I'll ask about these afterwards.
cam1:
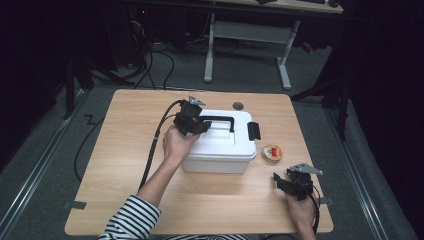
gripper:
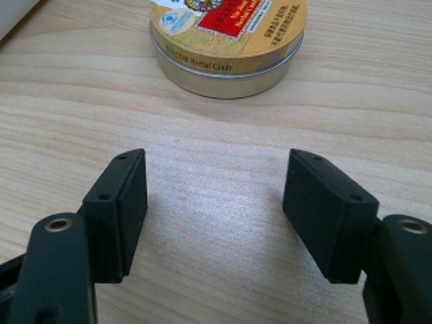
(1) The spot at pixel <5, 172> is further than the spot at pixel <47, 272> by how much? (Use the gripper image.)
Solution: 6.3 cm
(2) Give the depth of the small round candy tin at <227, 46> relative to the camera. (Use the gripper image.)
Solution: 11.7 cm
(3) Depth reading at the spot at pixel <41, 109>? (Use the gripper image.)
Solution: 12.7 cm
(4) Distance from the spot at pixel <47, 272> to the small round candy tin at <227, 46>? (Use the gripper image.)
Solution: 10.1 cm
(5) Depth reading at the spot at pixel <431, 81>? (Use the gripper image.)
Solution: 14.7 cm
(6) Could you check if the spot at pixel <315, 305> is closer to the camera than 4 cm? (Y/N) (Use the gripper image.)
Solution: N
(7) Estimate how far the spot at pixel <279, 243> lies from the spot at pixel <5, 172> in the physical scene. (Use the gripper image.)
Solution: 11.0 cm
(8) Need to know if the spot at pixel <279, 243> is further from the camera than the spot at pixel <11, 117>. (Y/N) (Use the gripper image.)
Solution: N
